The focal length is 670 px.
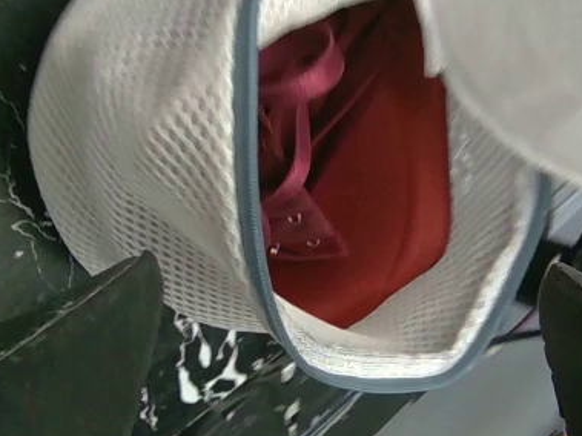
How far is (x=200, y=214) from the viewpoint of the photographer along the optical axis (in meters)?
0.180

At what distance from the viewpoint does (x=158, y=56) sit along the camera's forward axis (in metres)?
0.183

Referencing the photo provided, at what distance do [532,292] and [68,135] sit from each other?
393 mm

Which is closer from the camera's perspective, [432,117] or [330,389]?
[432,117]

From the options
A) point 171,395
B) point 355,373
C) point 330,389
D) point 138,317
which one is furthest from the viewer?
point 330,389

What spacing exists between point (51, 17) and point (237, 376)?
215 millimetres

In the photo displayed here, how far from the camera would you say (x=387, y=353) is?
223 millimetres

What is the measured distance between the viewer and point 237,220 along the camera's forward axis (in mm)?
171

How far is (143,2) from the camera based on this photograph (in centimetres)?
19.7

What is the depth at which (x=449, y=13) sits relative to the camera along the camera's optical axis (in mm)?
205

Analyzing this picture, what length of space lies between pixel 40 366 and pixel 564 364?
9.0 centimetres

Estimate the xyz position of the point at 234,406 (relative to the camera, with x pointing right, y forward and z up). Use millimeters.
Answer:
(-31, 389, -107)

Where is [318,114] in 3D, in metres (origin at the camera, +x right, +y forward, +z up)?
(0.011, 0.257, 0.040)

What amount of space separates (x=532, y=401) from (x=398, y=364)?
590mm

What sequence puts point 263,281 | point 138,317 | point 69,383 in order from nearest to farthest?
point 69,383 < point 138,317 < point 263,281

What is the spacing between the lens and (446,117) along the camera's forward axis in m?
0.264

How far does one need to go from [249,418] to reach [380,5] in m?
0.258

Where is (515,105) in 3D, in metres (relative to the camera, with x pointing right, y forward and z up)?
(0.073, 0.209, 0.037)

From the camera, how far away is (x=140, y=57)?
18.7cm

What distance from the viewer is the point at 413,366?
225mm

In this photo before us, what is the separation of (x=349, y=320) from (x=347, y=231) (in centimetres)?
3.5

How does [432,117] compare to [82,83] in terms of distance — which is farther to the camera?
[432,117]

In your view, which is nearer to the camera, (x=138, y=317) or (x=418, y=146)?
(x=138, y=317)
